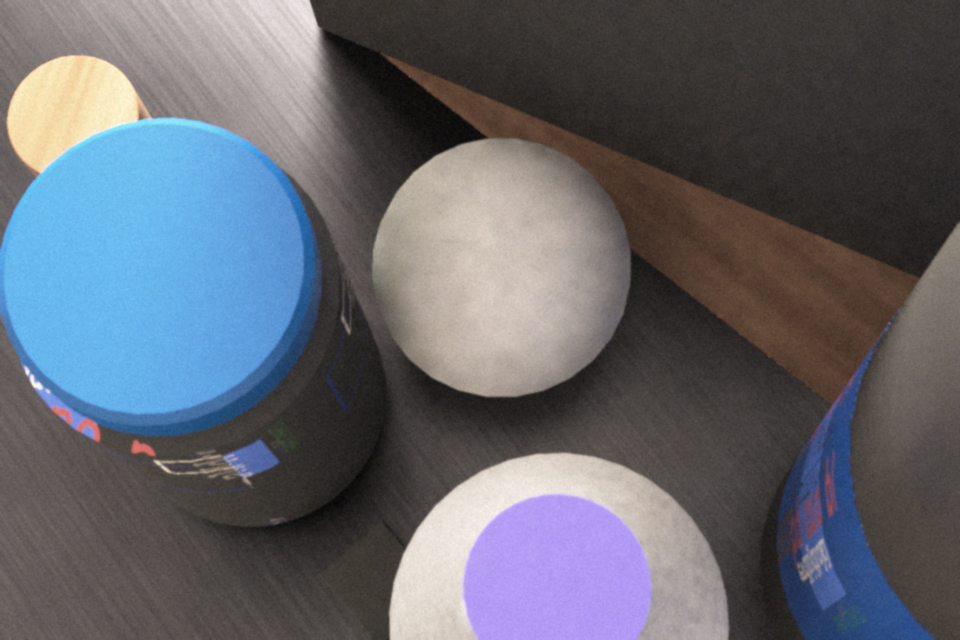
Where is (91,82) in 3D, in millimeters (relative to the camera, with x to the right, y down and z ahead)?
(-95, -58, 440)

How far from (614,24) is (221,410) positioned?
137mm

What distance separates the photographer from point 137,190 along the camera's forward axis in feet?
1.22

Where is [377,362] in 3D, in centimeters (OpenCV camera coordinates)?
(-2.6, 1.1, 46.2)

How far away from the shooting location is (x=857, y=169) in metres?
0.44

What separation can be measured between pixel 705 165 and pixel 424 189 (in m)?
0.09

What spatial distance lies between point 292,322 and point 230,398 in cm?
2.0

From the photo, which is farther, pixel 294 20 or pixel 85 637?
pixel 294 20

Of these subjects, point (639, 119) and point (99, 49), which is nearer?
point (639, 119)

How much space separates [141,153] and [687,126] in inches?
6.09

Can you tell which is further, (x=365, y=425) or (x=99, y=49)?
(x=99, y=49)

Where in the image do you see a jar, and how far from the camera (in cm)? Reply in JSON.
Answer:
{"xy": [194, 320], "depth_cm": 36.3}

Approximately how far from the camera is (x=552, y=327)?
17.16 inches

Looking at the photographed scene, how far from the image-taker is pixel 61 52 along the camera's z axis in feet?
1.71

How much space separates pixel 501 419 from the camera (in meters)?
0.49

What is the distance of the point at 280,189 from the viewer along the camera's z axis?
1.210 feet

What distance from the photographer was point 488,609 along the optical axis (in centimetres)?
28.6

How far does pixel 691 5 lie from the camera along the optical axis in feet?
1.30
